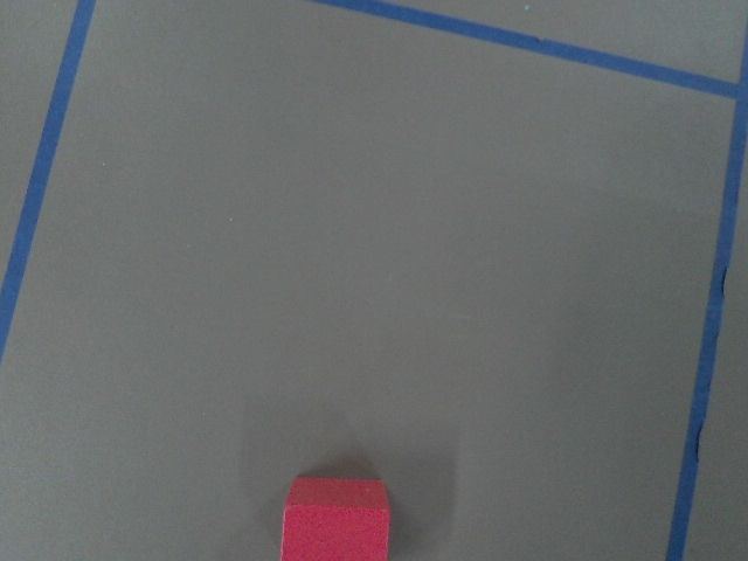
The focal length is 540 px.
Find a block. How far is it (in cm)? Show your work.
Location: (336, 519)
Opposite edges: (284, 518), (388, 522)
Apparent size = √((388 − 284)² + (522 − 518)²) = 104 px
Real size ≈ 4.9 cm
Depth = focal length × real size ÷ apparent size = 540 × 4.9 ÷ 104 = 25.4 cm
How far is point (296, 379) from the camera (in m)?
0.313
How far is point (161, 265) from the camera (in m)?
0.312
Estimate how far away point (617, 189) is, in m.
0.329
